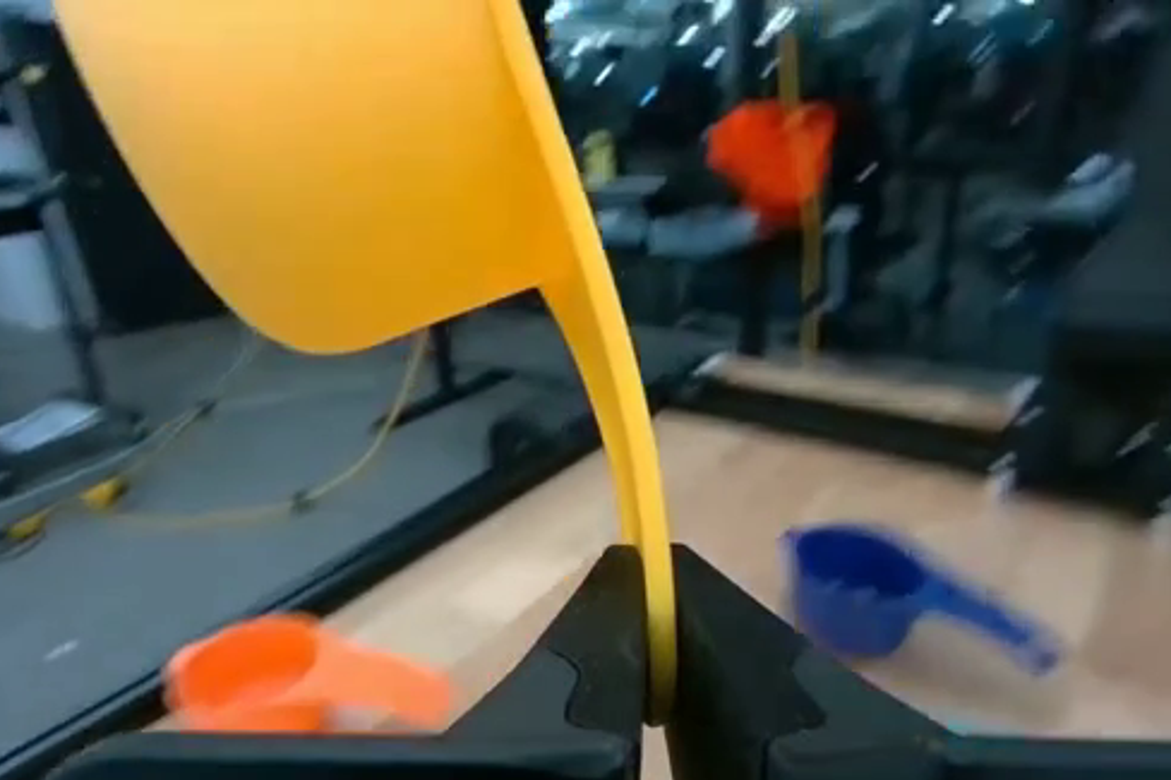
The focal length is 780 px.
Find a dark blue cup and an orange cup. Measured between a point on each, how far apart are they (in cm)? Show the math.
Dark blue cup: pixel (869, 586), depth ~ 43.7 cm
Orange cup: pixel (253, 670), depth ~ 41.2 cm
Offset in the image plane ~ 34.0 cm
Depth offset = 43.7 - 41.2 = 2.5 cm
Total distance = sqrt(offset in the image plane**2 + depth offset**2) = sqrt(34.0**2 + 2.5**2) = 34.1 cm
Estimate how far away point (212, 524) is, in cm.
248.4
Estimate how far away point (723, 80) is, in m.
3.28
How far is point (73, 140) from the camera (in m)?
2.61
